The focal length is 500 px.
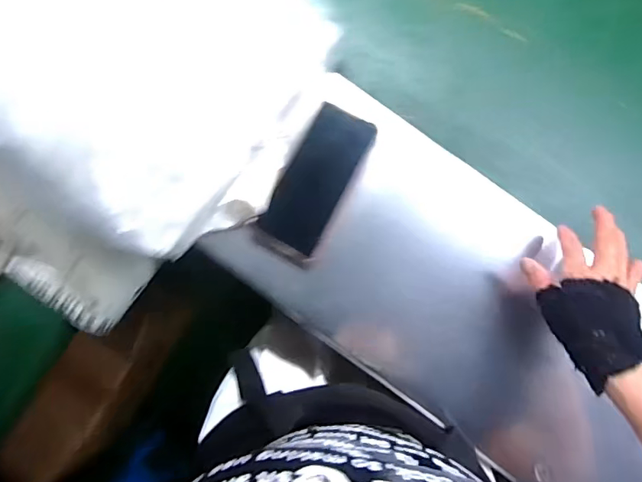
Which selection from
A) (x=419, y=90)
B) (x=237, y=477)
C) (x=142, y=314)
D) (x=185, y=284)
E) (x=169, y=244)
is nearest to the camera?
(x=237, y=477)

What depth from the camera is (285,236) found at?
0.523 meters

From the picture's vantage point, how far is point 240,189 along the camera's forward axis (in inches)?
20.25

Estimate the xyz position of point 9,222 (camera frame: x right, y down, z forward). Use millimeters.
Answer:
(-389, -23, 623)

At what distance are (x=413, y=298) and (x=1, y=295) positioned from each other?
50.9cm

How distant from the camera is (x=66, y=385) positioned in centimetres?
93.8

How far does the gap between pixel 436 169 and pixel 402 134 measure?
0.052 metres

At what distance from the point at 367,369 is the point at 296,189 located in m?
0.204

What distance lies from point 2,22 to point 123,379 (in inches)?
28.20

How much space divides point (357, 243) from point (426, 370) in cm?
15.4

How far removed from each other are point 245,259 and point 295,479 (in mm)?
305

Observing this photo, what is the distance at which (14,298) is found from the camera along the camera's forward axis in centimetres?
62.5

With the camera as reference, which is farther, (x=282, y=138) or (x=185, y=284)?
(x=185, y=284)

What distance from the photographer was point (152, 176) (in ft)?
1.632

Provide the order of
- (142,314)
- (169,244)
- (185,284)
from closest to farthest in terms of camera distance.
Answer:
(169,244)
(142,314)
(185,284)

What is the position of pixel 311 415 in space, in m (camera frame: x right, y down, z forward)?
(-0.008, 0.144, 0.412)

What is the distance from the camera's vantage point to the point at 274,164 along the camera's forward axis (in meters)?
0.523

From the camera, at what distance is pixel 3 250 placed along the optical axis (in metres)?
0.611

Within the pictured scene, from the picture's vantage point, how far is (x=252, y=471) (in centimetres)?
25.1

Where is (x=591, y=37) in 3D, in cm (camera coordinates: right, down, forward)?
(30.0, -22.7, 55.4)

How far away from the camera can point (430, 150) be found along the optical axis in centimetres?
53.1

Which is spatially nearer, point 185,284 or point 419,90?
point 419,90

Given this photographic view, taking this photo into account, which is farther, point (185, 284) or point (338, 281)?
point (185, 284)
